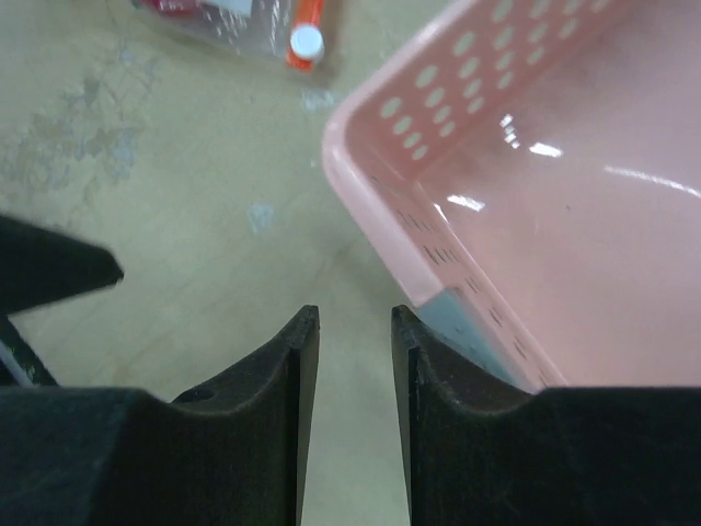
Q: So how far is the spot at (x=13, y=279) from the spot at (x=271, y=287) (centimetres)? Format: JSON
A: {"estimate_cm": 12.4}
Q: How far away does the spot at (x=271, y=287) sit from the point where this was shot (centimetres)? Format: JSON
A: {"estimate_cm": 23.5}
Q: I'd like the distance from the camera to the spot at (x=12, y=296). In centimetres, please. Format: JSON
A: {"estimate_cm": 12.5}
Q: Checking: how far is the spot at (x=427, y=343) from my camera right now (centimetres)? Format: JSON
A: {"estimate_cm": 10.6}
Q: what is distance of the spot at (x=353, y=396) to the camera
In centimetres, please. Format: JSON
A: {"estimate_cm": 21.9}
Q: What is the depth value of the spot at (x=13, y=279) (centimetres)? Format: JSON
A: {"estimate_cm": 12.3}
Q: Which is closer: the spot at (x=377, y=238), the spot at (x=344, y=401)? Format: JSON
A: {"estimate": "spot at (x=377, y=238)"}
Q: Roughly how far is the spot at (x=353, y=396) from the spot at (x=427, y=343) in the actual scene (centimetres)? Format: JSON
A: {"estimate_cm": 12.4}
